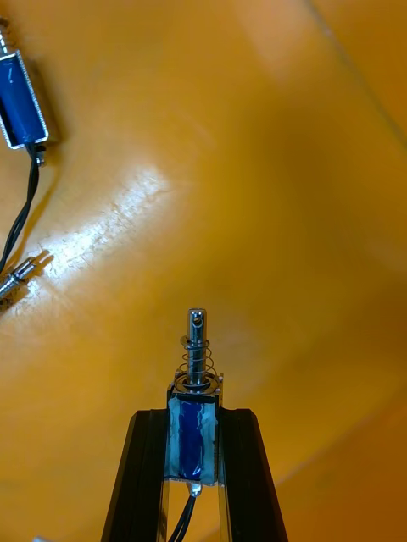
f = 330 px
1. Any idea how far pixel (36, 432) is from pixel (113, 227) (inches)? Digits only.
4.3
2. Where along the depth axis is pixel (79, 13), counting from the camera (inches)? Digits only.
4.8
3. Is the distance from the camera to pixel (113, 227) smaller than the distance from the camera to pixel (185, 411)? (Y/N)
N
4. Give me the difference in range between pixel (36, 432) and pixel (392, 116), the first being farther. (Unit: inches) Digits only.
1.1
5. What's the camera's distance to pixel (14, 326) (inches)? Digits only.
5.8
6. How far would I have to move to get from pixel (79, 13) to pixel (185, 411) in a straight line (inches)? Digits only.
5.6
